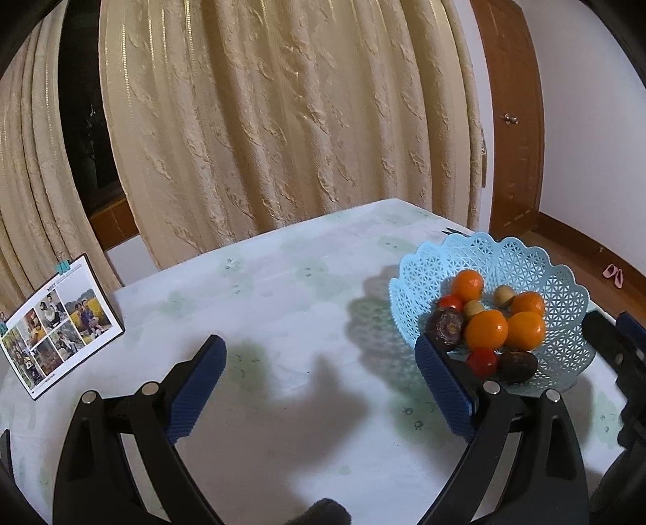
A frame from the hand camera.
[request] what depth is the surface at 493,361 at
In millimetres, please. Reply in plain English.
[reply] It's 151 mm away.
[request] Find the distance between the surface at 244,391 and the camera. In millimetres, please. Reply in plain English.
[reply] It's about 202 mm away.
[request] Distance of the surface at 474,291 from camera < 100 mm?
[reply] no
[request] Please report the distance between the lens and the surface at 370,291. In millimetres, please. Reply in plain English.
[reply] The camera is 292 mm from the surface at 370,291.
[request] Need depth of the surface at 146,206 from the camera. In millimetres, please. Reply in plain English.
[reply] Its depth is about 492 mm.
[request] Need depth of the surface at 146,173 from the camera. In millimetres, please. Reply in plain English.
[reply] It's about 478 mm away.
[request] what's the real distance the surface at 146,206 to the surface at 370,291
In millimetres, please. Reply in plain English.
[reply] Around 560 mm, point to point.
